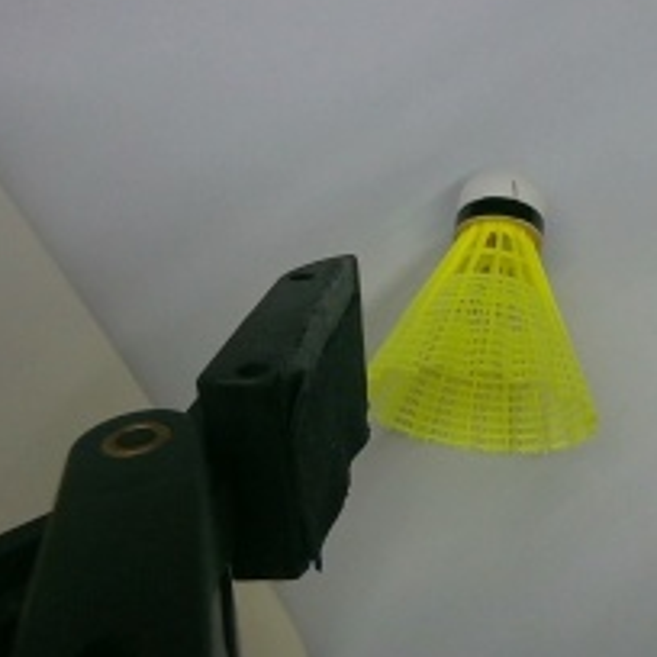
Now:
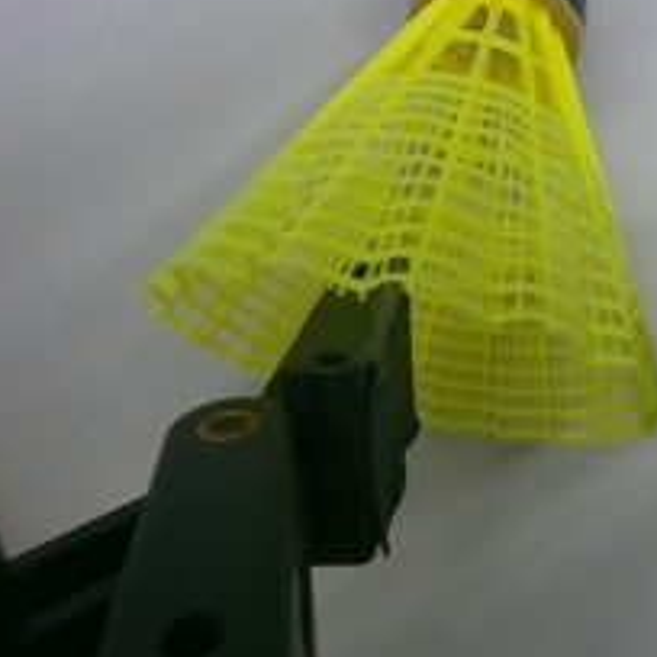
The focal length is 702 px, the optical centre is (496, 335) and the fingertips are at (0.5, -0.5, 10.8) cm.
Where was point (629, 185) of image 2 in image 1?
[575, 312]
